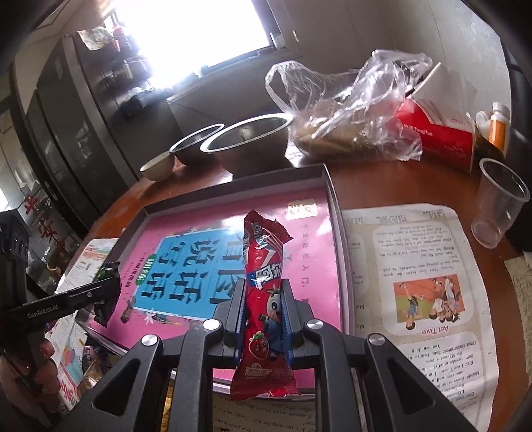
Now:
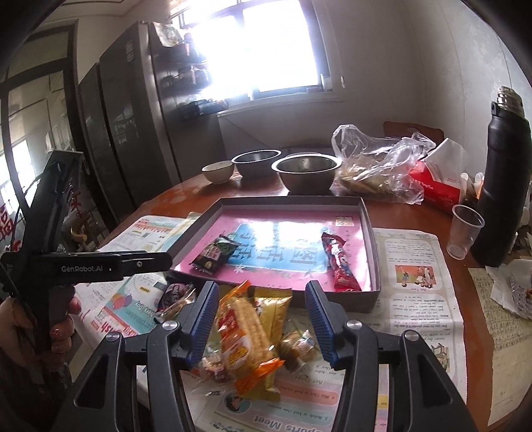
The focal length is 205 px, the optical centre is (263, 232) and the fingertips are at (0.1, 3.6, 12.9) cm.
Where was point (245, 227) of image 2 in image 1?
[167, 243]
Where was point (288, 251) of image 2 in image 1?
[210, 281]
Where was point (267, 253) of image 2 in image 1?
[182, 287]
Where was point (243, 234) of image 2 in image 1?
[162, 255]
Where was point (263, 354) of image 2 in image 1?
out of view
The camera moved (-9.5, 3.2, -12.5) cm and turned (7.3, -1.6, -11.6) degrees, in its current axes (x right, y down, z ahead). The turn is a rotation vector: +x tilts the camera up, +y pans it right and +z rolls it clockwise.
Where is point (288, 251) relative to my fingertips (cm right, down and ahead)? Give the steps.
Same point in image 1: (210, 281)
Lens distortion: small
With the camera's turn undone = (210, 281) rotated by (-7.3, 1.6, 11.6) degrees = (203, 297)
Disparity in x = 203 - 288 = -85 px
Pixels from centre = 203 - 263 = -60 px
Depth = (focal length * move right - pixels from centre * move ahead) / disparity = (205 * (-9.5) - (-60) * (-12.5)) / (-85) = (-1947.5 - 750) / (-85) = -2697.5 / (-85) = 31.7 cm
Right of the camera = (x - centre x) * depth / focal length = (288 - 263) * 31.7 / 205 = 3.9 cm
Down from the camera = (y - centre y) * depth / focal length = (251 - 232) * 31.7 / 205 = 2.9 cm
From the fingertips = (right, down, depth) - fingertips = (3.9, 2.9, 31.7) - (0.1, 3.6, 12.9) = (3.8, -0.7, 18.8) cm
Between the fingers? no
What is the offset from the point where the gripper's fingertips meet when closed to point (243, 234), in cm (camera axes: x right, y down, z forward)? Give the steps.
Same point in image 1: (162, 255)
Lens distortion: too large to triangulate
Depth ~ 36.8 cm
Right of the camera ~ -3.6 cm
Down from the camera ~ 0.2 cm
From the fingertips = (right, down, depth) - fingertips = (-3.6, 0.2, 36.8) - (0.1, 3.6, 12.9) = (-3.7, -3.4, 23.9) cm
Between the fingers? no
